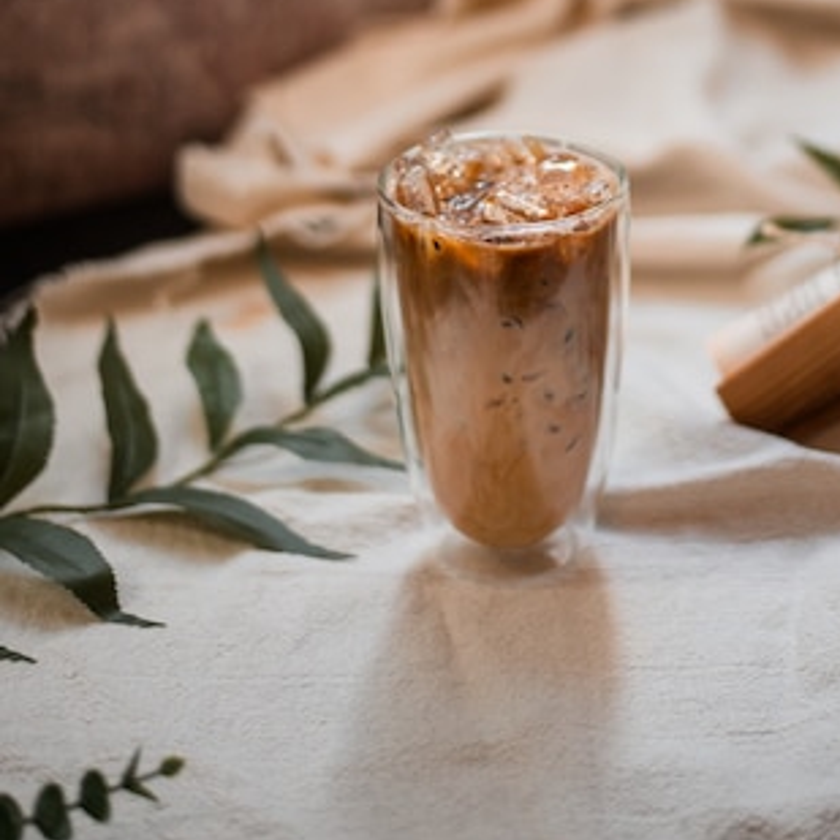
Q1. what length is the glass base
Roughly is fine. Answer in a sentence.
A1. In real life, the glass base is about 6 cm long.

Q2. what length is the tall glass of iced coffee at x=504, y=335
Roughly is fine. Answer in a sentence.
A2. In real life, the tall glass of iced coffee at x=504, y=335 is about 14 cm long.

Q3. what length is the green leaf at x=232, y=517
Roughly is fine. Answer in a sentence.
A3. In real life, the green leaf at x=232, y=517 is about 8 cm long.

Q4. Quick check: width of the tall glass of iced coffee at x=504, y=335? Roughly is fine. Answer in a sentence.
A4. The span of the tall glass of iced coffee at x=504, y=335 from edge to edge is 8 cm.

Q5. Need depth of the tall glass of iced coffee at x=504, y=335 from the camera. Roughly is fine. Answer in a sentence.
A5. The estimated depth of the tall glass of iced coffee at x=504, y=335 from the camera is 91 cm.

Q6. Please compute the straight-line distance between the green leaf at x=232, y=517 and the glass base at x=504, y=561. Roughly is fine. Answer in a sentence.
A6. The distance separating the green leaf at x=232, y=517 and the glass base at x=504, y=561 is roughly 9 cm.

